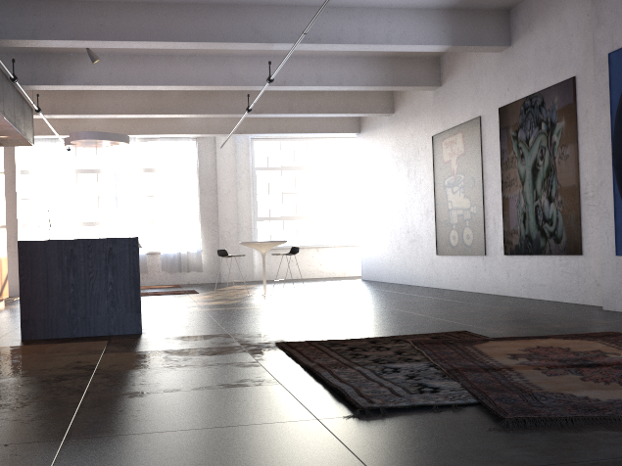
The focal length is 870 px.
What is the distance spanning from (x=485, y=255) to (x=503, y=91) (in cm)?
248

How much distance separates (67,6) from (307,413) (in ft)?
27.2

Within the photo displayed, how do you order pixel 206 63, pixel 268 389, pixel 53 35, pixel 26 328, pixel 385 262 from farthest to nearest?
pixel 385 262, pixel 206 63, pixel 53 35, pixel 26 328, pixel 268 389

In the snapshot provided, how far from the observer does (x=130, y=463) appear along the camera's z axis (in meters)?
3.24

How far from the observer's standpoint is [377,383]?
4.74 m

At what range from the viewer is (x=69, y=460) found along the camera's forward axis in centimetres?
333

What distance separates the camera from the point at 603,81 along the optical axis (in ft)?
29.9

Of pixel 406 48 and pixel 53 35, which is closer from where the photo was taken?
pixel 53 35

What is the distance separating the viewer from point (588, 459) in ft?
9.81

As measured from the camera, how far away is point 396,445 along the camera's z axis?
333cm

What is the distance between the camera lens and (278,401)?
14.5 feet

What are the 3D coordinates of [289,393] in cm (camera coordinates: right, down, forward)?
(-12, 87, 468)

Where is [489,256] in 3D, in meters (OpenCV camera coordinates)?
(2.67, 0.36, 12.93)

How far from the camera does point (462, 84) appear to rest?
543 inches

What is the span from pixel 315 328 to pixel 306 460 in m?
5.27

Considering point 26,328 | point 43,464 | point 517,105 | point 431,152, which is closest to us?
point 43,464

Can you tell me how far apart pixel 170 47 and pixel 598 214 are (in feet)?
18.9

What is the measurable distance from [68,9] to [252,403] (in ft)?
25.9

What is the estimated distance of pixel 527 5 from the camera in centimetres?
1139

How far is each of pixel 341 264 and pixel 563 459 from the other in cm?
2026

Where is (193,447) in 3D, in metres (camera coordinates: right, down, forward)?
(-0.47, 0.86, 3.45)

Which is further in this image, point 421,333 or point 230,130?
point 230,130

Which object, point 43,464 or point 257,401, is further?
point 257,401
